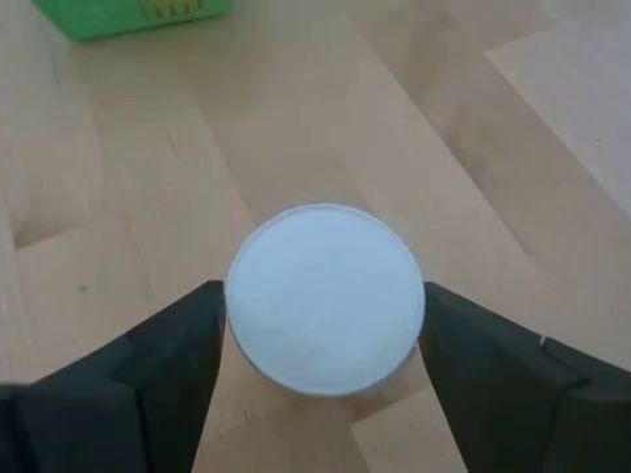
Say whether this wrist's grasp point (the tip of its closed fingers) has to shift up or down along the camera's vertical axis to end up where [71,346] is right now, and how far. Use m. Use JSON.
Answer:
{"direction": "down", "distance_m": 0.025}

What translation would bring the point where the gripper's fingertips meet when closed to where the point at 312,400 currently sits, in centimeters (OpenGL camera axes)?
(-0.3, -4.1, -4.5)

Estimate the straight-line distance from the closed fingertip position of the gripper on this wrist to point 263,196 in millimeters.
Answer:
90

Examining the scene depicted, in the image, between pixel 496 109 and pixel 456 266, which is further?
pixel 496 109

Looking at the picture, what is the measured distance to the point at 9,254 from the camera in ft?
0.57

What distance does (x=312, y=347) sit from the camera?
93mm

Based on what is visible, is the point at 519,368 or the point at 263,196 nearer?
the point at 519,368

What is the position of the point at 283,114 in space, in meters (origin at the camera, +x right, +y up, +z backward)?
(-0.016, 0.059, -0.208)

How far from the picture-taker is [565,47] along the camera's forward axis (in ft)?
0.76

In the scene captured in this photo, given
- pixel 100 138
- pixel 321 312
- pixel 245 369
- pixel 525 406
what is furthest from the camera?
pixel 100 138

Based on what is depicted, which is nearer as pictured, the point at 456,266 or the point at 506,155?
the point at 456,266

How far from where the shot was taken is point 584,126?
21.0cm

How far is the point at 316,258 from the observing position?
10.1 centimetres

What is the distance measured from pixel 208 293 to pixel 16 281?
0.13 meters

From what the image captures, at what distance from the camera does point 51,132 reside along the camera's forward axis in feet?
0.66

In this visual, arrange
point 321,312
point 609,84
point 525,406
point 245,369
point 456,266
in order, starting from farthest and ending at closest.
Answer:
point 609,84
point 456,266
point 245,369
point 321,312
point 525,406

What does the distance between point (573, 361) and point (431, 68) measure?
18.7cm

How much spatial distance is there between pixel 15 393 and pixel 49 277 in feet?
0.53

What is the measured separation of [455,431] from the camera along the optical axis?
9.0cm

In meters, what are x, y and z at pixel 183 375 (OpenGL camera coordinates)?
(-0.023, -0.024, -0.073)

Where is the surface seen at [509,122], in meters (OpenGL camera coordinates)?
(0.091, 0.054, -0.209)

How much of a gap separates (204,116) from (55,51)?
99mm

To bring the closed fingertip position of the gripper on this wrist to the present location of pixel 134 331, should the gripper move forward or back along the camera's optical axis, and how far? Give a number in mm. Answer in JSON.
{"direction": "back", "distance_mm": 36}

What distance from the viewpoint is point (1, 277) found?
169 mm

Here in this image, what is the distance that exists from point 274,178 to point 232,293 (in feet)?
0.34

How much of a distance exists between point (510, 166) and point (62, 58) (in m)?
0.24

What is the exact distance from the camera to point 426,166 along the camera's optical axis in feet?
0.65
